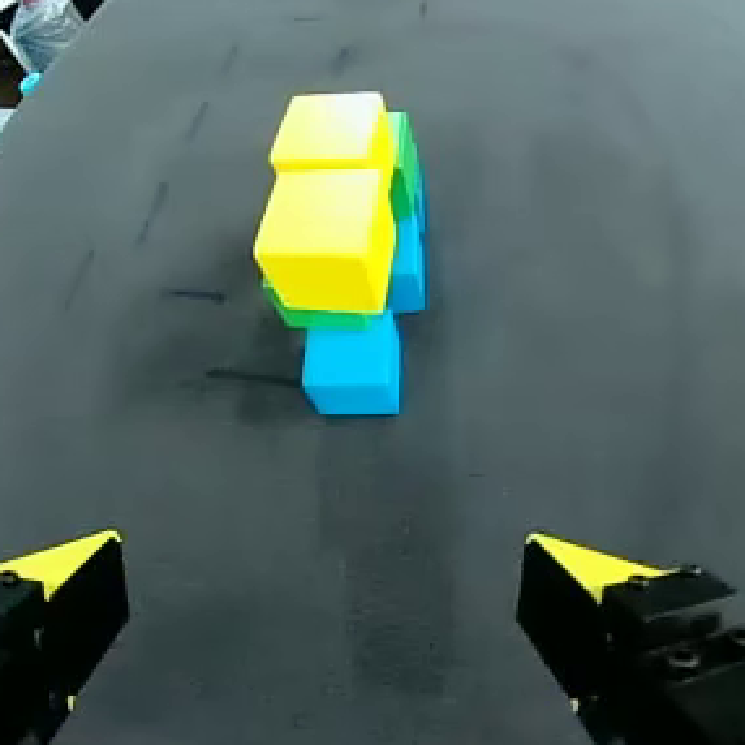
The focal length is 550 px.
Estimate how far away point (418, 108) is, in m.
0.277
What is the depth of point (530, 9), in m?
0.303
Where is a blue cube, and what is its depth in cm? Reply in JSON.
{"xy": [350, 376], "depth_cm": 18.4}
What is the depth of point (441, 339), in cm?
21.5
